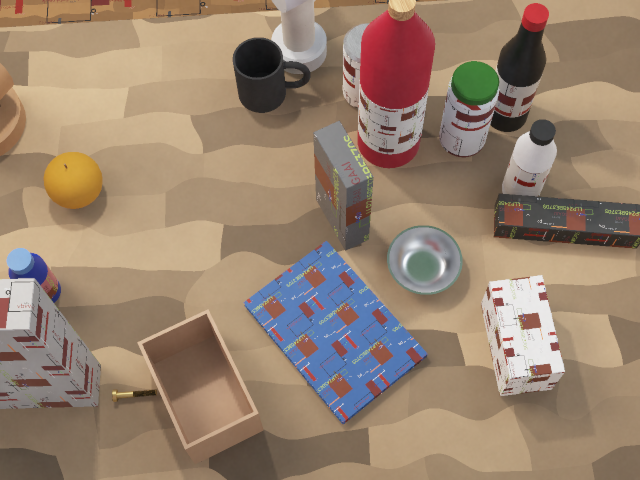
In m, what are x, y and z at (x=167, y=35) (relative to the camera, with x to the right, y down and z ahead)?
(-0.227, -0.304, 1.447)

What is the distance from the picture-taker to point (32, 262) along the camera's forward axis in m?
1.19

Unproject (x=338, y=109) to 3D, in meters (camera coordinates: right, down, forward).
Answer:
(0.026, -0.187, 1.390)

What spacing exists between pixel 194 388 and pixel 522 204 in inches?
19.21

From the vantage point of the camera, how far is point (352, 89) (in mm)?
1348

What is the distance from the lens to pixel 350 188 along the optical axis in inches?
44.77

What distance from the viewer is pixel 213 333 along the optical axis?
1.24 m

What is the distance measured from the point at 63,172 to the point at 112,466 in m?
0.38

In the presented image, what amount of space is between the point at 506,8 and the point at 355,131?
0.31 m

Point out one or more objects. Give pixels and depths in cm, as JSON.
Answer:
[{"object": "jar", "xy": [469, 108], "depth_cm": 123.6}, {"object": "bowl", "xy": [424, 259], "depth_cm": 128.9}]

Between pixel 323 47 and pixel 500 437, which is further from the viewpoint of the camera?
pixel 323 47

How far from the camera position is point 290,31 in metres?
1.35

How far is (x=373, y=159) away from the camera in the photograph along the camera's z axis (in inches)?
52.75

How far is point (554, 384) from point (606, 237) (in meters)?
0.21

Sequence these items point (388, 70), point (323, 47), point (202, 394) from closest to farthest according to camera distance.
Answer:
1. point (388, 70)
2. point (202, 394)
3. point (323, 47)

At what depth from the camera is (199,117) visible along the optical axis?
138.8 centimetres

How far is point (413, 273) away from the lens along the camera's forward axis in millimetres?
1281

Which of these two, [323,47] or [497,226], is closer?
[497,226]
